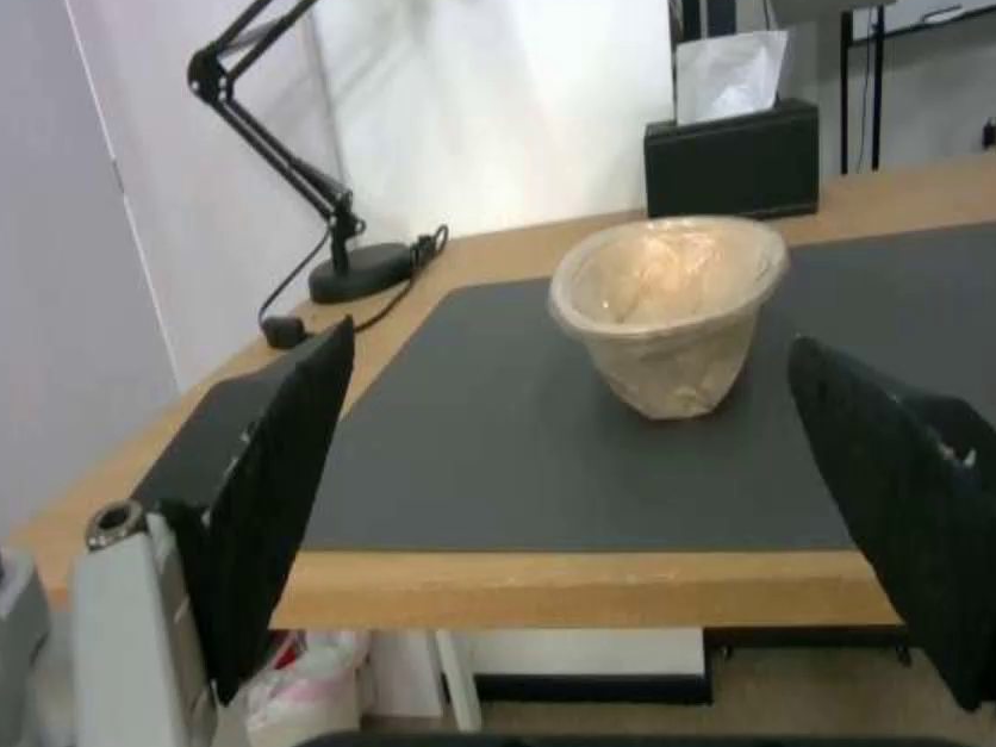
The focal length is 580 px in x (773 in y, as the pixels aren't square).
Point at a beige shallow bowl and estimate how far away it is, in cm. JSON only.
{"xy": [661, 297], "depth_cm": 45.0}
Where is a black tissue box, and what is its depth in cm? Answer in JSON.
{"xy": [748, 166], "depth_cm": 67.8}
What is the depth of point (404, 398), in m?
0.483
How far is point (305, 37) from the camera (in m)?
0.875
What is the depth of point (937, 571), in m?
0.087
